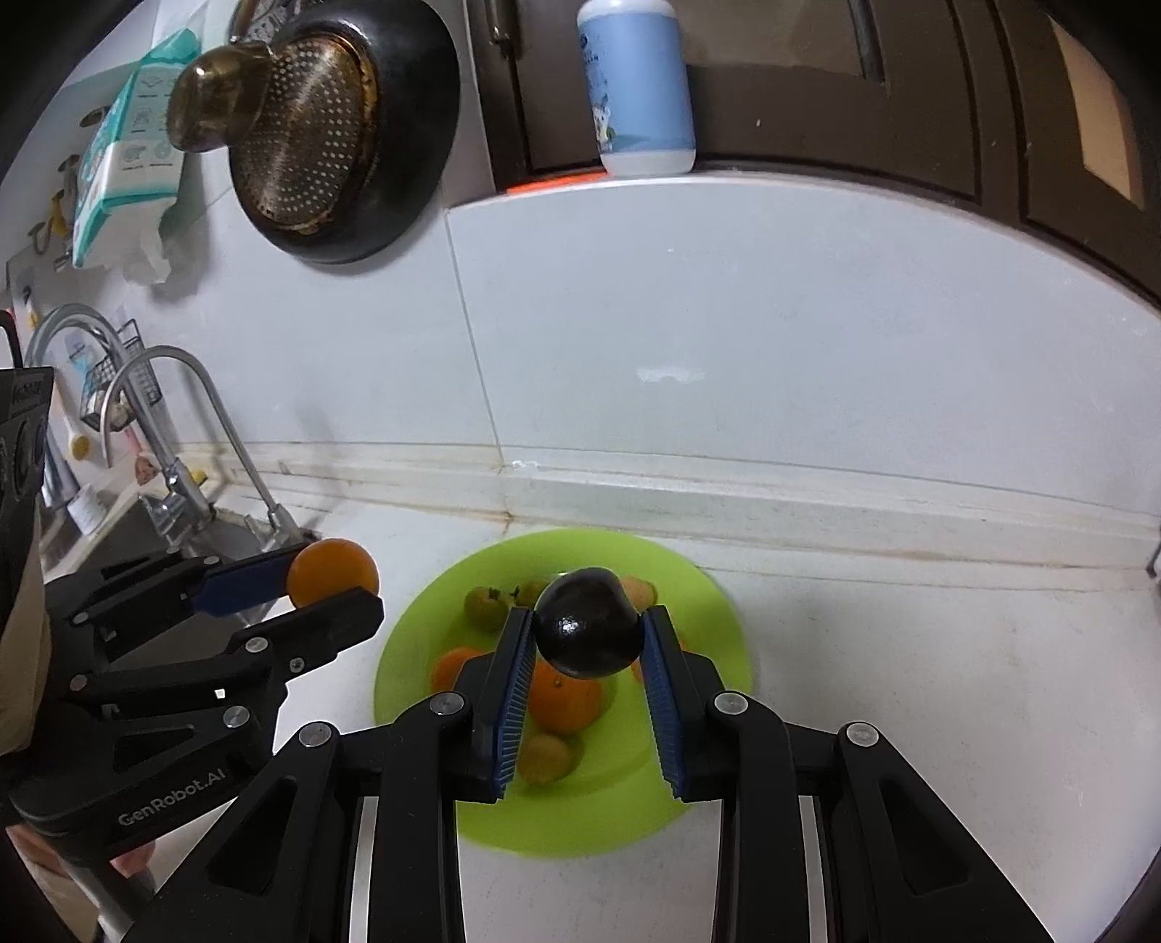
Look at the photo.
Q: Judging by the image, how wide do you think the dark fruit is?
A: About 1.0 inches.
Q: At what distance from the camera does the dark fruit appear?
A: About 4.1 inches.
